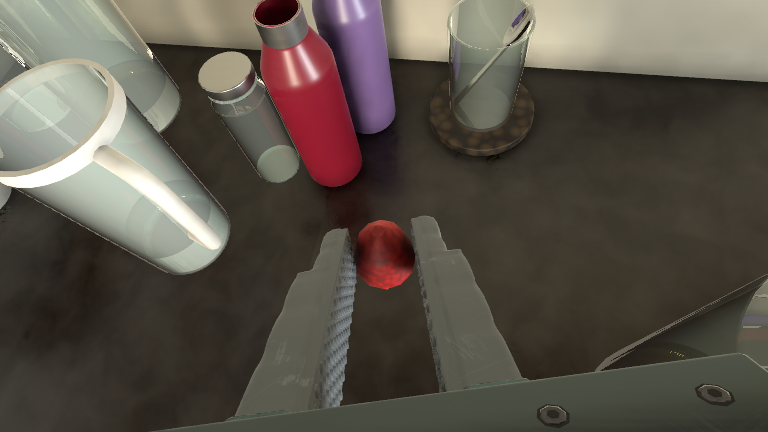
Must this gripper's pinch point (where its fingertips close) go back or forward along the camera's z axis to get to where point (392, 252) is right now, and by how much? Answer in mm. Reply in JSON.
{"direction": "back", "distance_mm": 19}

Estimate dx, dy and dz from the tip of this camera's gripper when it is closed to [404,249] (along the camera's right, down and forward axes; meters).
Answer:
(0.009, 0.000, -0.015)

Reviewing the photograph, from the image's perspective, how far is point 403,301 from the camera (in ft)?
1.586

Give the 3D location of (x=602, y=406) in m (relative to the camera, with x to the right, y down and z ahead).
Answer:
(0.033, 0.029, 0.067)

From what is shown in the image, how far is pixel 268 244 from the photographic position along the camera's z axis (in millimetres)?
536

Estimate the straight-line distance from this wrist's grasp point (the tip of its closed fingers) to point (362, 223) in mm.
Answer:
327

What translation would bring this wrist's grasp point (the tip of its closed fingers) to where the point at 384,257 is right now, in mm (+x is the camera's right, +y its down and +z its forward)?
(1, 3, -19)

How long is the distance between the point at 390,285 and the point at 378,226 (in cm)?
3.0

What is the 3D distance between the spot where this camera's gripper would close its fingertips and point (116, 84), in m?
0.288

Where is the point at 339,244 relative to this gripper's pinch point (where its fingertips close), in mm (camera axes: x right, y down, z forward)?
(-18, -2, -23)

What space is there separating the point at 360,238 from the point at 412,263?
2.8cm

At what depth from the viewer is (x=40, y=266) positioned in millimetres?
559

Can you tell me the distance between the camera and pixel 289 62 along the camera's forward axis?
388 millimetres

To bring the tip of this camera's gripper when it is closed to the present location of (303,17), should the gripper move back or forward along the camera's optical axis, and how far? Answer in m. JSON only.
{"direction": "forward", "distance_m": 0.166}

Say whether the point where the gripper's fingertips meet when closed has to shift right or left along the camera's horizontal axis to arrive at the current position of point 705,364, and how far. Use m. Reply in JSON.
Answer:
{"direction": "right", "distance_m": 0.053}

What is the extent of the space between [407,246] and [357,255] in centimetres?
2.3

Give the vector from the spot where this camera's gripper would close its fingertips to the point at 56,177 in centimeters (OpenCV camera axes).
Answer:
(-24.3, -4.3, 11.8)

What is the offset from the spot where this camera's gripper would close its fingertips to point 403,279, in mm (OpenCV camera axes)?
(9, 15, -7)

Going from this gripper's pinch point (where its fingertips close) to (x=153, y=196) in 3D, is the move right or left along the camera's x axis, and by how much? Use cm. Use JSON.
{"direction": "left", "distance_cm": 17.6}

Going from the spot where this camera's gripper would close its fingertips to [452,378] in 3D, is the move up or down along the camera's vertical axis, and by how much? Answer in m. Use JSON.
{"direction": "down", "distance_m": 0.021}
